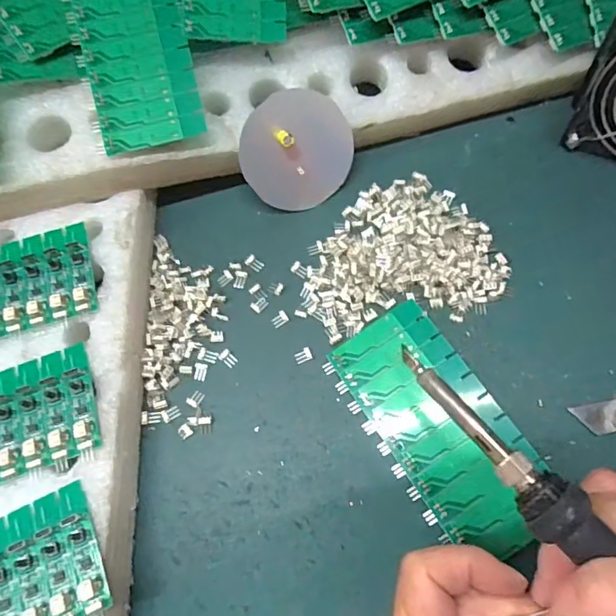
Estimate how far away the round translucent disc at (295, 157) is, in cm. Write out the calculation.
Edges: (295, 88), (295, 212)
Physical size: about 8.2 cm
Apparent size = 212 - 88 = 124 px
Focal length: about 480 px
Depth = focal length * physical size / apparent size = 480 * 8.2 / 124 = 31.7 cm
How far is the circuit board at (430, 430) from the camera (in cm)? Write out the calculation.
Edges: (372, 323), (527, 545)
Physical size: about 15.2 cm
Apparent size = sqrt((527 - 372)^2 + (545 - 323)^2) = 271 px
Depth = focal length * physical size / apparent size = 480 * 15.2 / 271 = 26.9 cm
